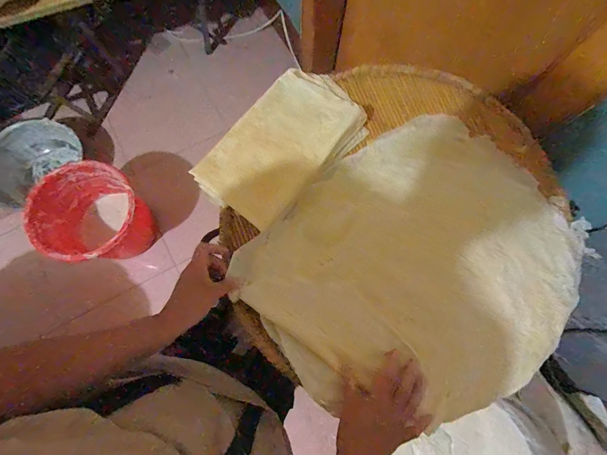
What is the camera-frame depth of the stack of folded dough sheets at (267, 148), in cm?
52.5
